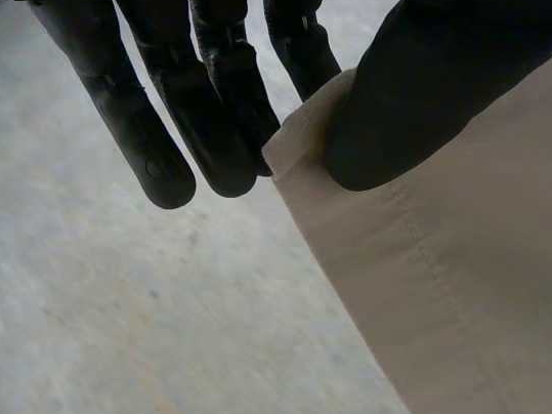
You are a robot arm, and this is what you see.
Quick check: how far is point 23,28 from point 85,302? Measure in m. Round it.
I get 0.80 m.
Estimate depth: point 224,303. Measure in m. Round it.
0.59 m from the camera.
Guess how far point 152,294 is from the lens. Measure in m. Round it.
Maybe 0.62 m.
What's the distance from my viewpoint to point 23,28? Measure in m. Round it.
Close to 1.01 m.
please estimate depth for point 85,302
Measure in m. Round it.
About 0.63 m.
Distance of point 150,364 from camera < 1 m?
yes
For point 364,31 and point 259,240, which is farther from the camera?
Point 364,31 sits farther back.
